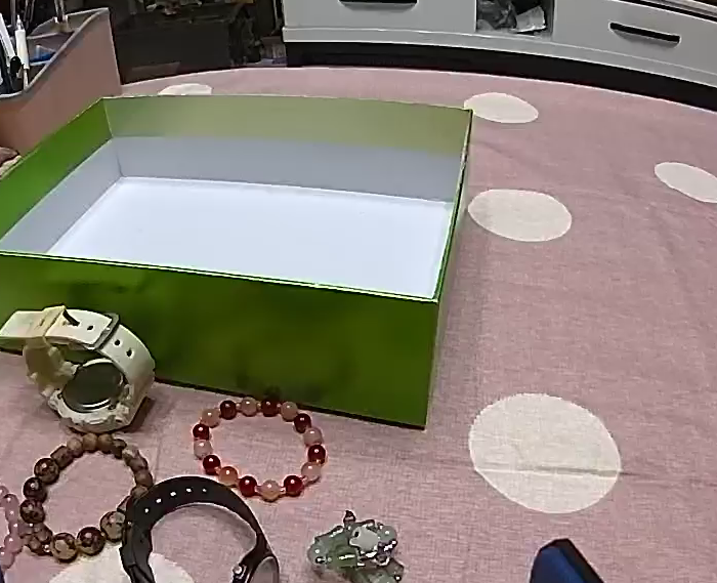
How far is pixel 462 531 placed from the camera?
242 millimetres

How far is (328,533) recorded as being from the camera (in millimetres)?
232

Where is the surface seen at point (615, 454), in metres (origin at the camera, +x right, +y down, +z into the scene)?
(0.122, 0.072, 0.271)

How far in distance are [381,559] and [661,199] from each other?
377mm

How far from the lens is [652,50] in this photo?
1743 millimetres

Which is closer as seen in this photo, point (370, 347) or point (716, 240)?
point (370, 347)

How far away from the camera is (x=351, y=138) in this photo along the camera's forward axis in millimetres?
421

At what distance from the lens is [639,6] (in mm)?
1667

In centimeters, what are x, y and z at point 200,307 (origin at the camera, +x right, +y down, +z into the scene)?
(-6.8, 0.7, 26.6)

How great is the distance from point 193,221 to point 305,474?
0.225m

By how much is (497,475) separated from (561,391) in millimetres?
64

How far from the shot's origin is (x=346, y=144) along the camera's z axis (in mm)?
425

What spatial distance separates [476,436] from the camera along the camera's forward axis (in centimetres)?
28.0

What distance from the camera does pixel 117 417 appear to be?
27.2cm

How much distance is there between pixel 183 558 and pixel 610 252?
321 millimetres

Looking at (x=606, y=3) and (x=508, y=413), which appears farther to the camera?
(x=606, y=3)

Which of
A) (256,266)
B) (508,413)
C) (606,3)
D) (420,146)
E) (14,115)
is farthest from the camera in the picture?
(606,3)

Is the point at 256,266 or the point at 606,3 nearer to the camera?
the point at 256,266

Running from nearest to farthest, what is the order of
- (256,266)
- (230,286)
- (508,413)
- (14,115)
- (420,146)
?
(230,286)
(508,413)
(256,266)
(420,146)
(14,115)

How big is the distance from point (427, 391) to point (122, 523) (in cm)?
14.1

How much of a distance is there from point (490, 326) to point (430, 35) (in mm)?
1718

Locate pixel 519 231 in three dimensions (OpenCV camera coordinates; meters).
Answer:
(0.109, -0.042, 0.415)

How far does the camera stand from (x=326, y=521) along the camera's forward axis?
24.6 centimetres
